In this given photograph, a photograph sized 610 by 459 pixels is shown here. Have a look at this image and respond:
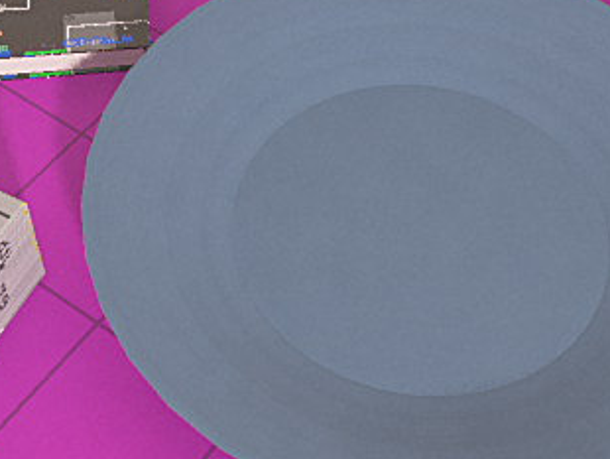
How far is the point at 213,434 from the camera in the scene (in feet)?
0.965

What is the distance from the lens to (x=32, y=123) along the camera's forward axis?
37.9 cm

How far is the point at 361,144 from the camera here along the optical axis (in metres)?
0.375

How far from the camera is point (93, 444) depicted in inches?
12.47

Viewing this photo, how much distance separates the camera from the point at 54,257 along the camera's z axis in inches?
13.79

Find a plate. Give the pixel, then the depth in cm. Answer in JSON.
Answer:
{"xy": [431, 237], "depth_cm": 35.5}
